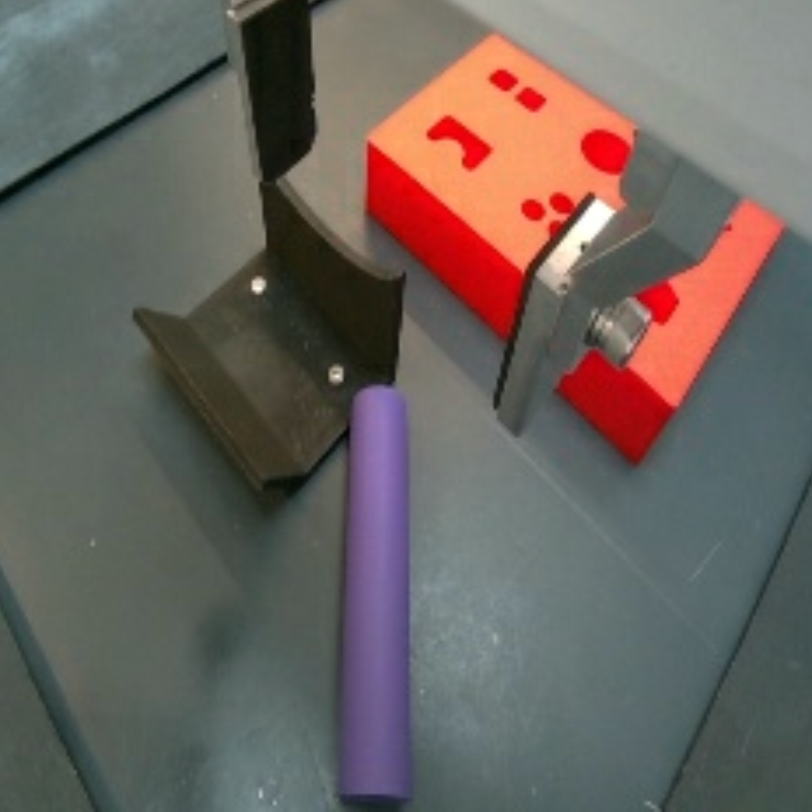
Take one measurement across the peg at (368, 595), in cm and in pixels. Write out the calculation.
True size ≈ 3.0 cm
Endpoints: (344, 595), (407, 595)
Size in the image = 407 − 344 = 63 px
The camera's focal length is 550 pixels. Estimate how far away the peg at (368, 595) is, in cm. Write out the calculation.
Distance from the camera = focal length × true size / size in the image = 550 × 3.0 / 63 = 26.2 cm
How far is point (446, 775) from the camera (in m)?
0.25
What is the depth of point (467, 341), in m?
0.36
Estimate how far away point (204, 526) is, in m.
0.30
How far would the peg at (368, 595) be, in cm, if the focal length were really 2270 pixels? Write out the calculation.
Distance from the camera = focal length × true size / size in the image = 2270 × 3.0 / 63 = 108.1 cm
